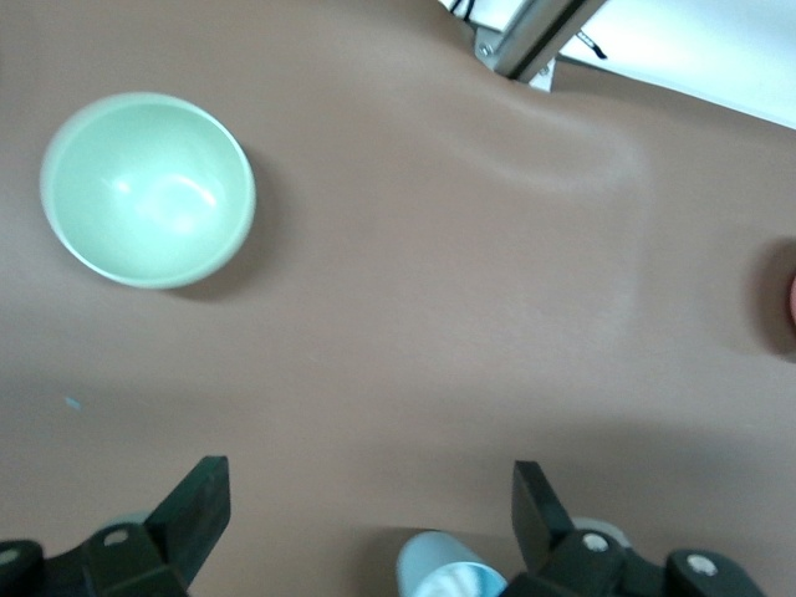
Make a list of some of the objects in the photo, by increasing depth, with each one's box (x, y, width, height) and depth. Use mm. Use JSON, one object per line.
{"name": "light blue cup", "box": [397, 531, 109, 66], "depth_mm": 340}
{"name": "mint green bowl", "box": [40, 93, 215, 196], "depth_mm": 372}

